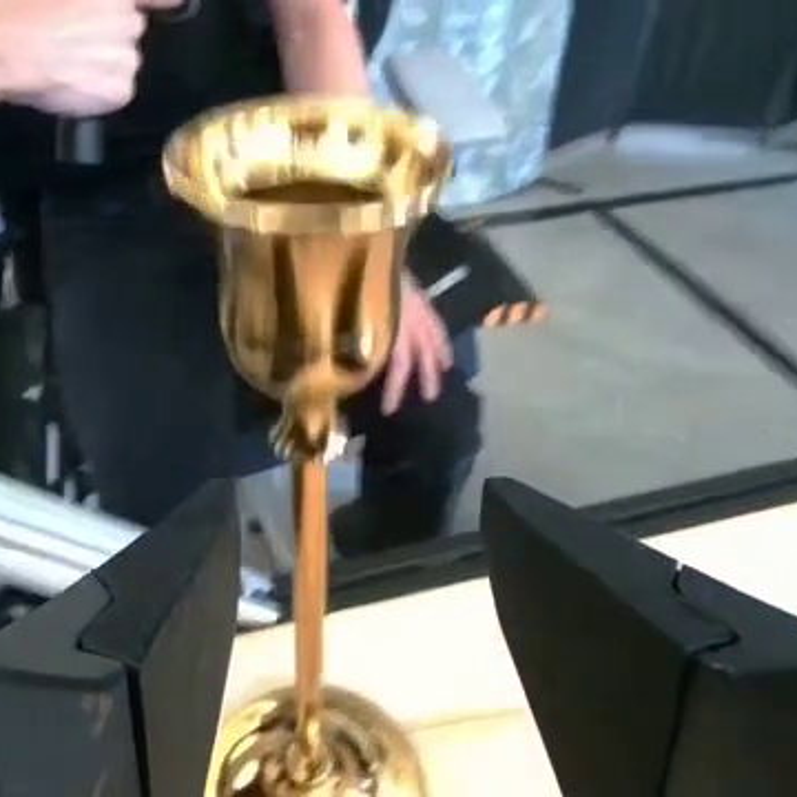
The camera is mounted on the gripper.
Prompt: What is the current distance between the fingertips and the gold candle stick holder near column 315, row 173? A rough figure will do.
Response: The gold candle stick holder near column 315, row 173 lies roughly 0.05 m from the fingertips.

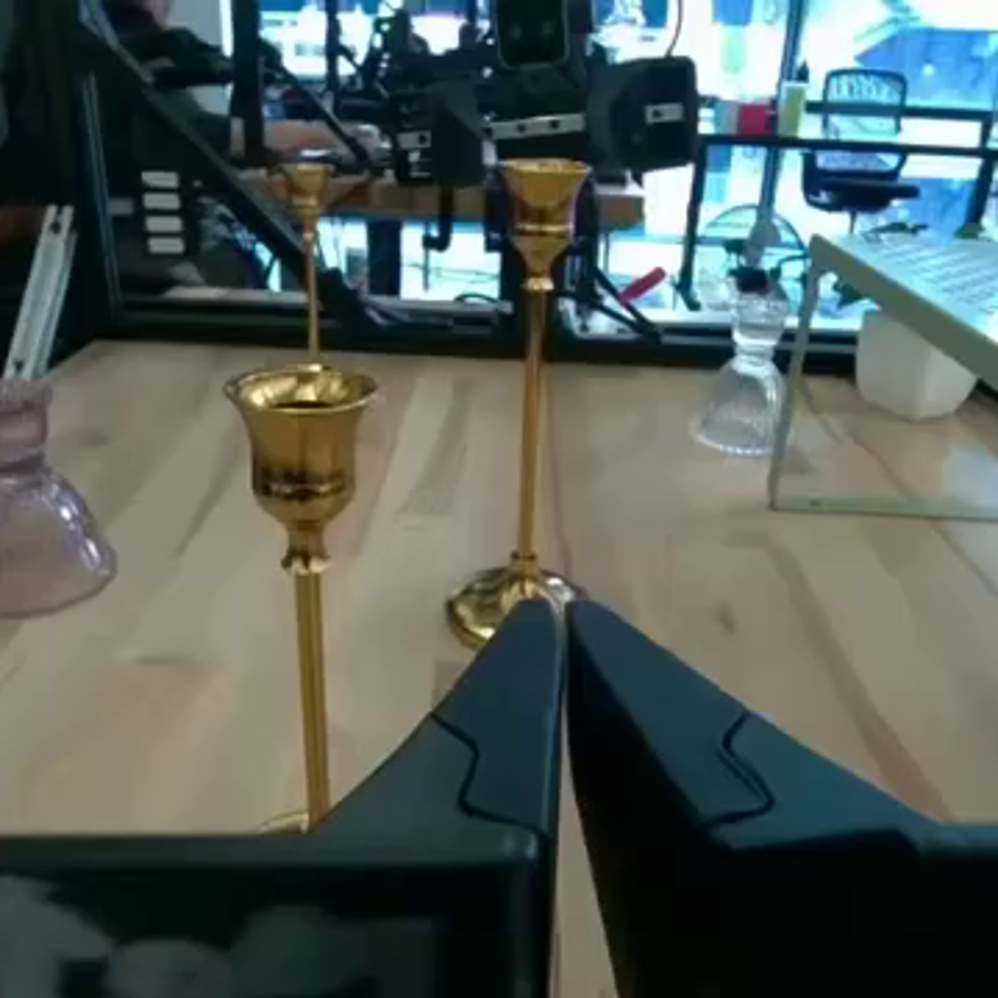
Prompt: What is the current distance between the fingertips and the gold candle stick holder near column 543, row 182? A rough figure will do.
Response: The gold candle stick holder near column 543, row 182 lies roughly 0.25 m from the fingertips.

